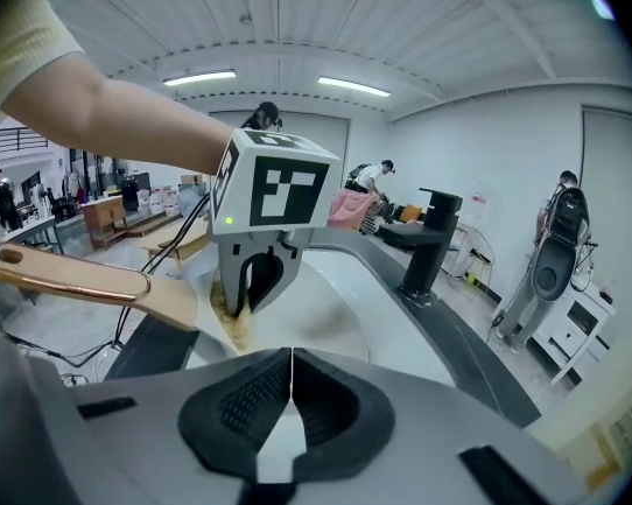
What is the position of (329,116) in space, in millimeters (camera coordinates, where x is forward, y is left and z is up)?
(3790, -404, 3343)

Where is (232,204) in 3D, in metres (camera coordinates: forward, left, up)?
(0.105, 0.053, 0.032)

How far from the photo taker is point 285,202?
123 millimetres

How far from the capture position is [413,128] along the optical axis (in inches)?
125.44

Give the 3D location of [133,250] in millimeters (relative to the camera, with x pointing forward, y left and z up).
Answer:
(1766, 2607, 81)

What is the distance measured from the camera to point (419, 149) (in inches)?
122.65

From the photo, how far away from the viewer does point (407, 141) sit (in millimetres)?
3398

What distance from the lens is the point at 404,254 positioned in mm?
2734

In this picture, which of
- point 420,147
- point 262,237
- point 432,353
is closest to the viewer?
point 262,237

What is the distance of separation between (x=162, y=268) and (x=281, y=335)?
200.2 centimetres

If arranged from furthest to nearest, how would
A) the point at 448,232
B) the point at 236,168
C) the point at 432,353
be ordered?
the point at 448,232, the point at 432,353, the point at 236,168

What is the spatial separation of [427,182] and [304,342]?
146.70 inches

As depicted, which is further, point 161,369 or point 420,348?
point 420,348

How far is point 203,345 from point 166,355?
0.046 m

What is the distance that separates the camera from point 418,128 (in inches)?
120.37

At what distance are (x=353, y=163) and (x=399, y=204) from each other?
154.0 cm

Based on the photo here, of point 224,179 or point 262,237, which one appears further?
point 262,237

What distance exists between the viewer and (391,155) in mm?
3959

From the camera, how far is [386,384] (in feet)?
0.200

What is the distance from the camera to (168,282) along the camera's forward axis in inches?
5.30

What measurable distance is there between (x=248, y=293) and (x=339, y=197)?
218.9 cm

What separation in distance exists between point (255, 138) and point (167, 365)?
0.713 ft

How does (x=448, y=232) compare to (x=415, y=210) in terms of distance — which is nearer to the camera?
(x=448, y=232)
